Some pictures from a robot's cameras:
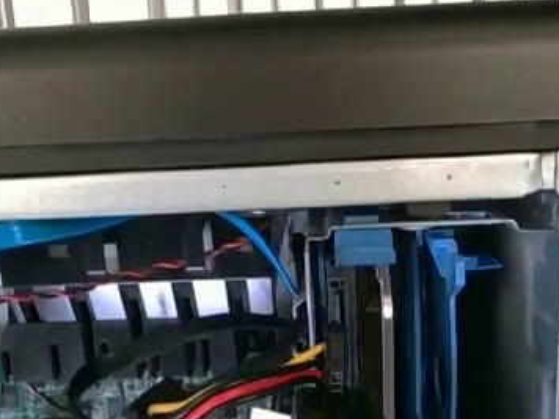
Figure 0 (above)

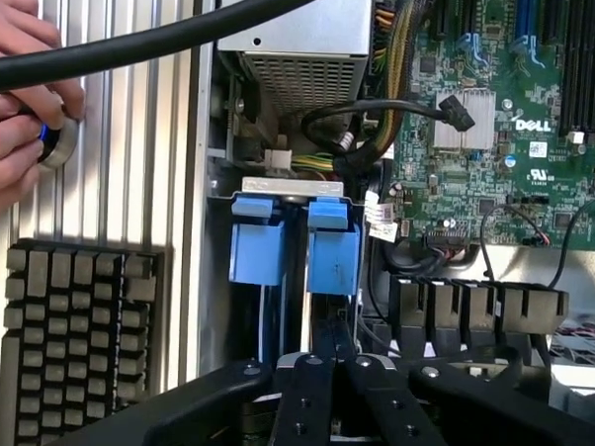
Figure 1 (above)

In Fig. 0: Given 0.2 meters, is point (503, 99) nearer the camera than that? Yes.
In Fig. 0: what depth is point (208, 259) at About 0.228 meters.
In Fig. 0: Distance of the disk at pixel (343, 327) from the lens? About 0.180 meters.
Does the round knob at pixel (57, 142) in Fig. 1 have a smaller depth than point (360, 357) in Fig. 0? No.
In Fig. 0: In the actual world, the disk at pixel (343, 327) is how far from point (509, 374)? About 0.072 meters.
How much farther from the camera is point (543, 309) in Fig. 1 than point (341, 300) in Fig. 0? 0.048 meters.
